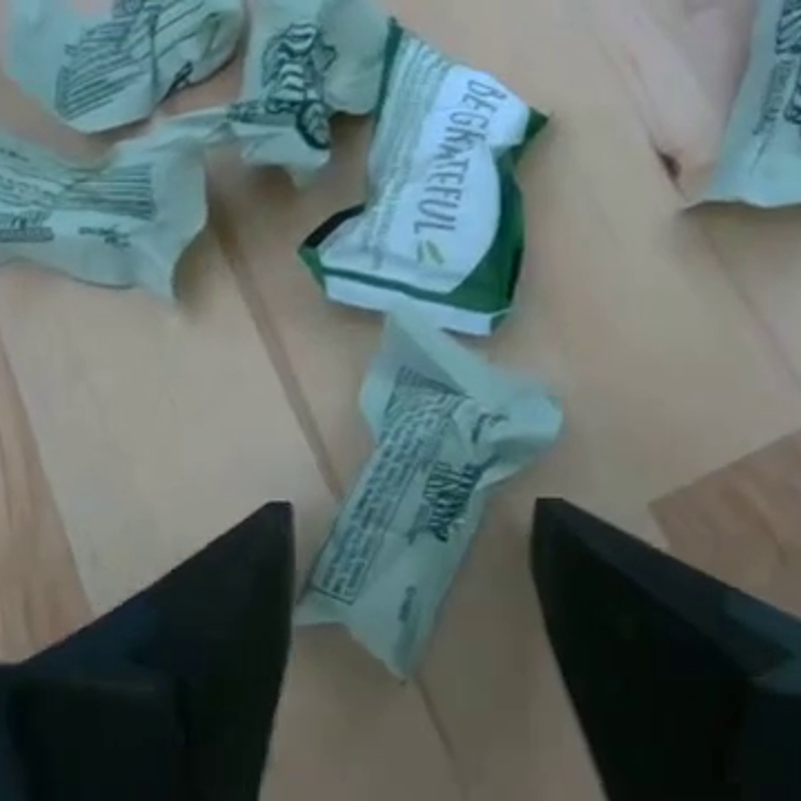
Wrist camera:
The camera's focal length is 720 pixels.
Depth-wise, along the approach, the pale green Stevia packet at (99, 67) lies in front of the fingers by 5.5 cm.
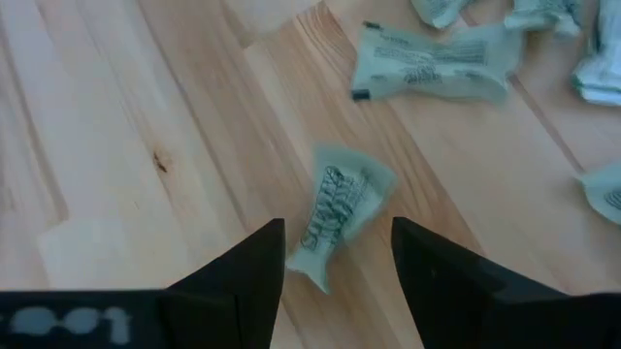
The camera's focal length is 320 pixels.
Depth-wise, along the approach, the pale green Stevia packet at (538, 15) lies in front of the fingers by 3.2 cm.
